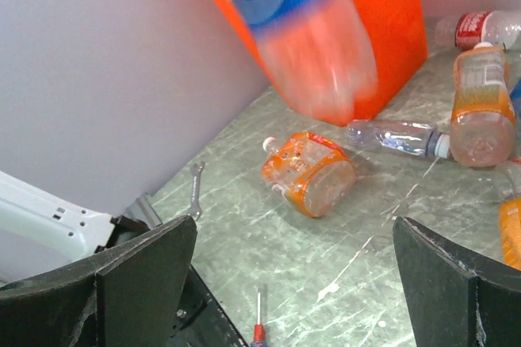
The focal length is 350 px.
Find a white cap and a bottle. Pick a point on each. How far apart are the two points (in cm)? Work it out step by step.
White cap: pixel (442, 148), depth: about 47.3 cm
Bottle: pixel (307, 169), depth: about 51.6 cm
Offset in the image plane: about 18.9 cm
Depth offset = 51.6 - 47.3 = 4.3 cm
Straight-line distance = sqrt(offset in the image plane^2 + depth offset^2) = sqrt(18.9^2 + 4.3^2) = 19.4 cm
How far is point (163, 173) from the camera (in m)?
0.80
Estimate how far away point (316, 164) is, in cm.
51.4
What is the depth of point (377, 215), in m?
0.49
